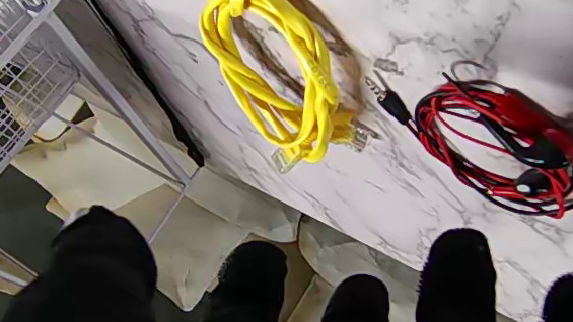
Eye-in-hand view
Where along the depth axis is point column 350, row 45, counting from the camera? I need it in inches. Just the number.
9.1
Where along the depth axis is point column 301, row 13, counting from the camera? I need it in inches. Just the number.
8.8
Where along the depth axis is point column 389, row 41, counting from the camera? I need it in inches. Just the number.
8.4
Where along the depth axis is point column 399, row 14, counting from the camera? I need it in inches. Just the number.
7.8
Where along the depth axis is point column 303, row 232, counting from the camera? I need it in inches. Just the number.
32.4
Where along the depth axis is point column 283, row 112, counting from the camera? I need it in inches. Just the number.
11.3
